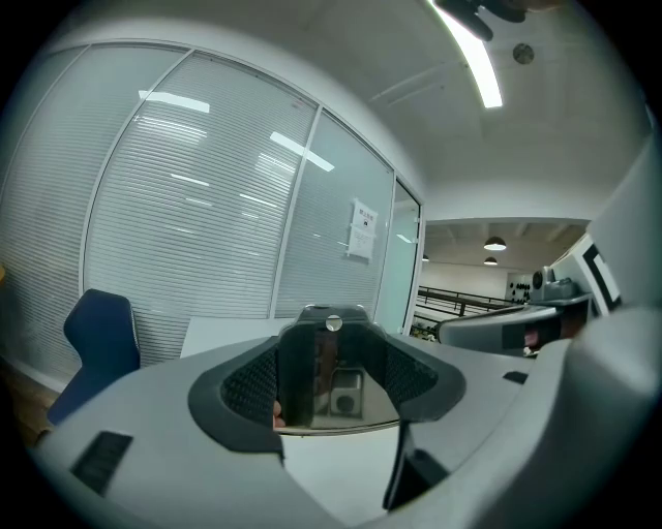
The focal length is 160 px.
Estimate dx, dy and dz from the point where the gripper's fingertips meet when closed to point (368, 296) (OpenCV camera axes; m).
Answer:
(0.364, 0.274, 1.352)

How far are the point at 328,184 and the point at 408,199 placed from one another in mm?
1445

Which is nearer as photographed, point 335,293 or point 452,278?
point 335,293

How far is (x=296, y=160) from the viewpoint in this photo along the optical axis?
893 millimetres

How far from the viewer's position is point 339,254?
1.188 meters

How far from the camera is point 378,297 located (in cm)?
153.8

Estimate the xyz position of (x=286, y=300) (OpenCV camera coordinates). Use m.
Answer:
(-0.276, 0.237, 0.936)

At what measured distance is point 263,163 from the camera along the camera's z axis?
0.768 m

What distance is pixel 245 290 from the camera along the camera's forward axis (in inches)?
30.43

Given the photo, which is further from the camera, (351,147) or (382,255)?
(382,255)

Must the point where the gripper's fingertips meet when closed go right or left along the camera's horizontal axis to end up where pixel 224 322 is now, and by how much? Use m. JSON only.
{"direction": "left", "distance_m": 0.527}

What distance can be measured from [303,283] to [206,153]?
94.2 centimetres

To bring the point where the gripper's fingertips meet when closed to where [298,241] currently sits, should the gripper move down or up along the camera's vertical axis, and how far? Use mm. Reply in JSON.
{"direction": "up", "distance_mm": 186}

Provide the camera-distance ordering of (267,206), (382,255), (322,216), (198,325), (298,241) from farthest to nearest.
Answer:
(382,255)
(322,216)
(298,241)
(267,206)
(198,325)

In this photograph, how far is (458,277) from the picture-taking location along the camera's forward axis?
4.443 metres

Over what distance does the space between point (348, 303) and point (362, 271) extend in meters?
0.313

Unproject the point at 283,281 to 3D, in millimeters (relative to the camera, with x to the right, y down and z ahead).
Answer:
(-282, 118, 922)

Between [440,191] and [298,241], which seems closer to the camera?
[298,241]

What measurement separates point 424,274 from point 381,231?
16.444 feet

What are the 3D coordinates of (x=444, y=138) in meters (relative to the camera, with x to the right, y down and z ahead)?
(1.800, -1.955, 1.738)

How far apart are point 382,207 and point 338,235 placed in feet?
2.232

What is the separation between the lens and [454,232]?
390.4 centimetres

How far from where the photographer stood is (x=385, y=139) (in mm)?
1469

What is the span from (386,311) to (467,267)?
15.623 ft

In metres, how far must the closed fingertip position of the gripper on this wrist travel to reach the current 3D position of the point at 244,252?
0.802

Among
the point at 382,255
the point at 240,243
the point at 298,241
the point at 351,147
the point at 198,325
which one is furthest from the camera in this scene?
the point at 382,255

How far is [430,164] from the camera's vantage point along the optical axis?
2.244 metres
